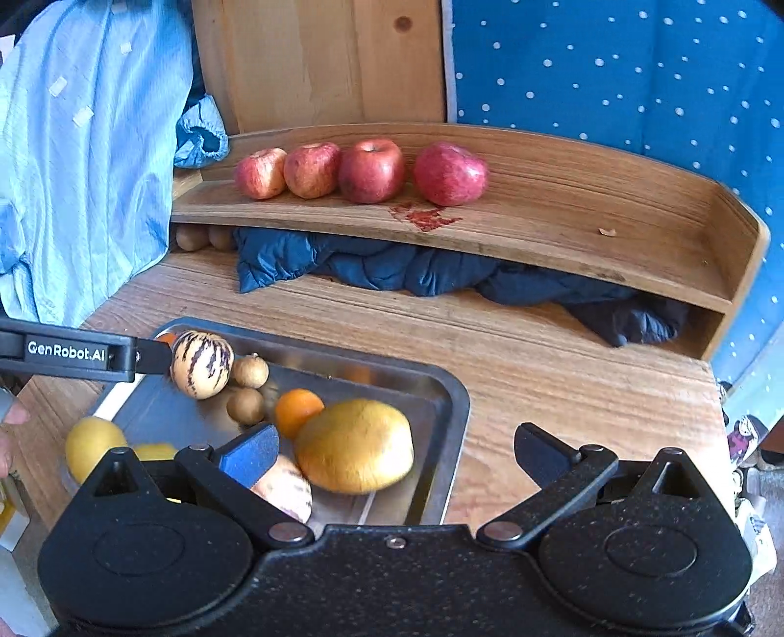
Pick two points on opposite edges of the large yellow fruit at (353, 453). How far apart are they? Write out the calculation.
True size ≈ 5.2 cm
Edge pixels: (345, 400), (360, 494)
Size in the image = √((360 - 345)² + (494 - 400)²) = 95 px
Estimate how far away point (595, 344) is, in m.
0.277
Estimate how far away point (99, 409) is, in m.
0.242
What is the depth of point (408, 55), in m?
0.287
